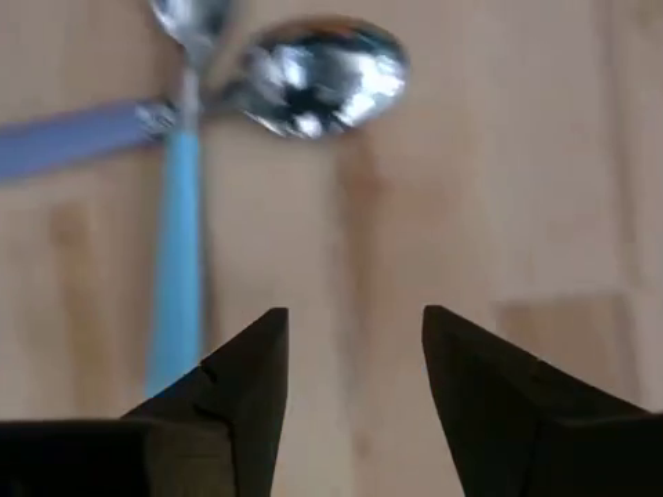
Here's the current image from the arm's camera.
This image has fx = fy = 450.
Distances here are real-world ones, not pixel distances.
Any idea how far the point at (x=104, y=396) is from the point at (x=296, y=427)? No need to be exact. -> The point at (x=104, y=396) and the point at (x=296, y=427) sit about 7 cm from each other.
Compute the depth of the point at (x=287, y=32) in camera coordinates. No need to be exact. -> The range from the camera to the point at (x=287, y=32) is 14 cm.
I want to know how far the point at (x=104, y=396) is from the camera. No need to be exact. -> The point at (x=104, y=396) appears at a camera distance of 16 cm.
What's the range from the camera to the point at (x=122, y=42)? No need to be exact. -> The camera is separated from the point at (x=122, y=42) by 14 cm.
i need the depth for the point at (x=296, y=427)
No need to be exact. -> The depth of the point at (x=296, y=427) is 15 cm.
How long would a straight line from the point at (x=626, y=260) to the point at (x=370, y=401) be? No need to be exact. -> The actual distance between the point at (x=626, y=260) and the point at (x=370, y=401) is close to 9 cm.
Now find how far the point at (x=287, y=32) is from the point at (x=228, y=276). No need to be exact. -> As the crow flies, the point at (x=228, y=276) to the point at (x=287, y=32) is 8 cm.
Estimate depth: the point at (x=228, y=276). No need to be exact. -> The camera is separated from the point at (x=228, y=276) by 15 cm.
